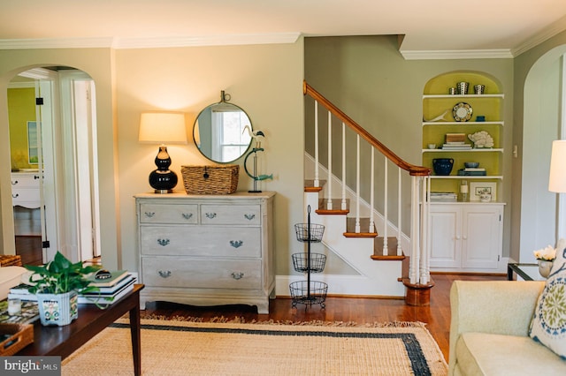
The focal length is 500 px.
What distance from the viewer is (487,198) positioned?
518 cm

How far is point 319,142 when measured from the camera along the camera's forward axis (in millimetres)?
5316

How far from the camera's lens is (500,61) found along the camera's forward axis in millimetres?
4988

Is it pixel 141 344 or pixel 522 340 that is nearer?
pixel 522 340

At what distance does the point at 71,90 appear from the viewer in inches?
214

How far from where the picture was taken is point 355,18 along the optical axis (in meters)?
3.69

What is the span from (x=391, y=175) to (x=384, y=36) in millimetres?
1436

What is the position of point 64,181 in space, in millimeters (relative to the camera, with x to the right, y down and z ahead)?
(-2426, -74, 5539)

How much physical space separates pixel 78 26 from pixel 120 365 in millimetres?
2540

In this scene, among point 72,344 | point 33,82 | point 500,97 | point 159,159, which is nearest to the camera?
point 72,344

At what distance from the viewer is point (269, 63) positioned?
13.8 feet

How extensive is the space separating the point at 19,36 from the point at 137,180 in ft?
5.04

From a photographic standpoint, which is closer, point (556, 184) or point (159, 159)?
point (556, 184)

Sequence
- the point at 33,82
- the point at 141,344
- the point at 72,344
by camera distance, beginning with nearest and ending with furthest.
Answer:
the point at 72,344
the point at 141,344
the point at 33,82

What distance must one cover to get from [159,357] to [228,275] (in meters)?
0.98

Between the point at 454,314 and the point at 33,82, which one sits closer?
the point at 454,314

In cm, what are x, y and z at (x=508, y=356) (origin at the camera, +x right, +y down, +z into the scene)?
(90, 67, 199)

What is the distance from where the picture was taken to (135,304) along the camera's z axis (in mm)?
2682

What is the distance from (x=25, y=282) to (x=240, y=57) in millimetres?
2531

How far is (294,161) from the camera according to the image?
426 cm

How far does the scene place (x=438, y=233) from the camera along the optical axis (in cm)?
513

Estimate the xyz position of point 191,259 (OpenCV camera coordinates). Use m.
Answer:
(-0.73, 0.57, 3.96)

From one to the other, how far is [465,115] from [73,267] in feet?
14.2
